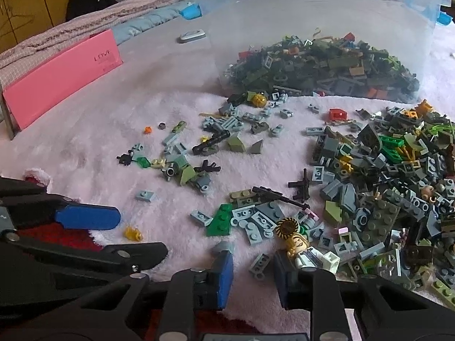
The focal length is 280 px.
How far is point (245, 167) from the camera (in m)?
0.222
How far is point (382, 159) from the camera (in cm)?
20.0
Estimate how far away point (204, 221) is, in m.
0.185
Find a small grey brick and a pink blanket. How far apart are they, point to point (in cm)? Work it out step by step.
Small grey brick: pixel (262, 264), depth ≈ 16.0 cm
Pink blanket: pixel (79, 144), depth ≈ 29.7 cm
Difference across the image ≈ 25.3 cm
Depth difference = 29.7 - 16.0 = 13.7 cm
Distance = √(difference across the image² + depth difference²) = √(25.3² + 13.7²) = 28.8 cm
